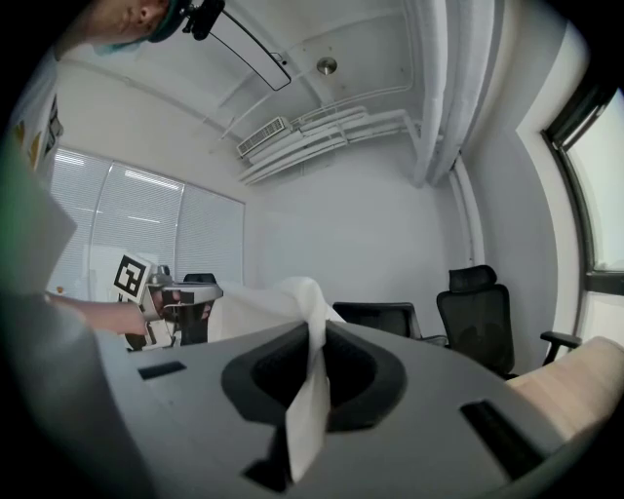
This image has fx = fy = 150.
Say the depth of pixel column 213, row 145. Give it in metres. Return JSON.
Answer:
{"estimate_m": 2.02}
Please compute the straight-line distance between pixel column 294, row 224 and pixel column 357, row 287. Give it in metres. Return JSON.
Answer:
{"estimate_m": 1.35}
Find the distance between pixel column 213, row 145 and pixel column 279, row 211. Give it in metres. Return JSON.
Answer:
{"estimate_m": 1.77}
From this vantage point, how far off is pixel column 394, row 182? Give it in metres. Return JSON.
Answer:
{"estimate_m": 1.72}
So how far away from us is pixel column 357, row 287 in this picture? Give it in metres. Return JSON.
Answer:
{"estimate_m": 1.80}
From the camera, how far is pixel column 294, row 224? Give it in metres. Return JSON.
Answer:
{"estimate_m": 2.36}
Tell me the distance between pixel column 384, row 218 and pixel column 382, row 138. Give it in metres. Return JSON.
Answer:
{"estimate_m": 1.30}
